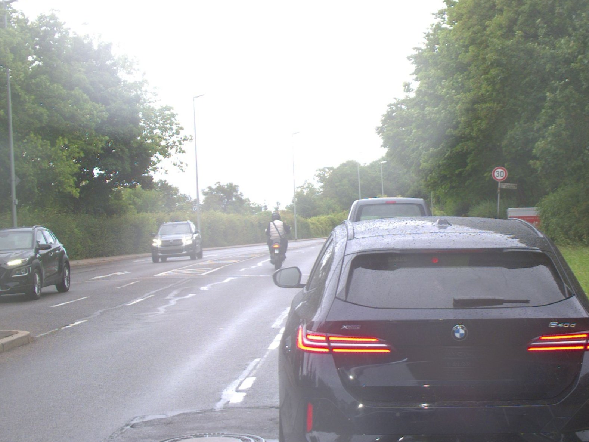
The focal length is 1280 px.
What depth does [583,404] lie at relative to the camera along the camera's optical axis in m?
6.12

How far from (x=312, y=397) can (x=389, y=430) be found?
0.40 metres

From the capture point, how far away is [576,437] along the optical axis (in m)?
6.16

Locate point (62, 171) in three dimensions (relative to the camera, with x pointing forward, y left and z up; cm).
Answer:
(5795, 1046, 223)

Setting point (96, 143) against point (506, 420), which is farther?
point (96, 143)

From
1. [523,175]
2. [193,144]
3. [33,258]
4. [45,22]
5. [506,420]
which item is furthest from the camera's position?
[193,144]

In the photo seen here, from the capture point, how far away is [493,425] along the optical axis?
6.07 m

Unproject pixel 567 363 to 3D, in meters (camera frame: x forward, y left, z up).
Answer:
(6.17, -1.32, -0.68)

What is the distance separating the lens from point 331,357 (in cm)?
619

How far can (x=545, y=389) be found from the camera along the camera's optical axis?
240 inches

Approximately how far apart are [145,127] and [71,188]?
5.20 metres

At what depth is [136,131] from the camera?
6505 cm

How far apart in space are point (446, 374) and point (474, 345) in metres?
0.19

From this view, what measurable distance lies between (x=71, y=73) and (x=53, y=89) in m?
3.10

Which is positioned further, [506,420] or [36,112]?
[36,112]

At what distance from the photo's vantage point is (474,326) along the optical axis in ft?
20.1

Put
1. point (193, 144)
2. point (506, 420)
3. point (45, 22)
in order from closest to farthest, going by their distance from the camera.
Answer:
point (506, 420) → point (45, 22) → point (193, 144)

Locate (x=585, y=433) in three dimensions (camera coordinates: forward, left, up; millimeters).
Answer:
(6112, -1392, -1010)

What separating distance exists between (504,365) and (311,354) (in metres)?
0.92

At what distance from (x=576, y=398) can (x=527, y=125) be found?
24.4 m

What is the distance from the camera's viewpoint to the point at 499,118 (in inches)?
1303

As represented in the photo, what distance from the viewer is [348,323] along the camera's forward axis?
616 cm

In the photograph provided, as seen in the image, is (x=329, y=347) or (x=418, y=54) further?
(x=418, y=54)
